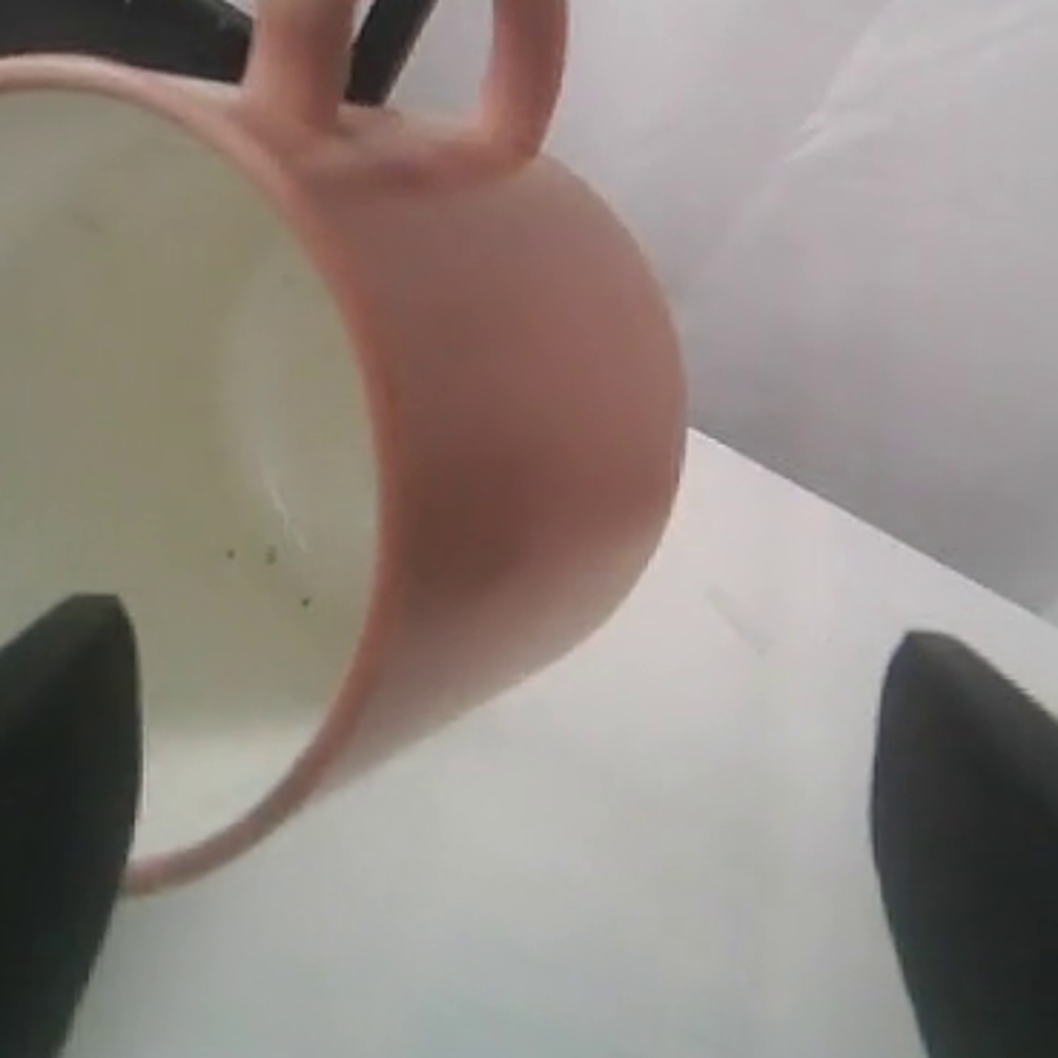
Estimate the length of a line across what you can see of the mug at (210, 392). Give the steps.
Actual size: about 7.8 cm
Opposite edges: (26, 59), (404, 744)
Size in the image = sqrt((404 - 26)^2 + (744 - 59)^2) = 782 px
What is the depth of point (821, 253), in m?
0.641
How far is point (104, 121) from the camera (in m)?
0.151
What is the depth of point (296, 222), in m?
0.133
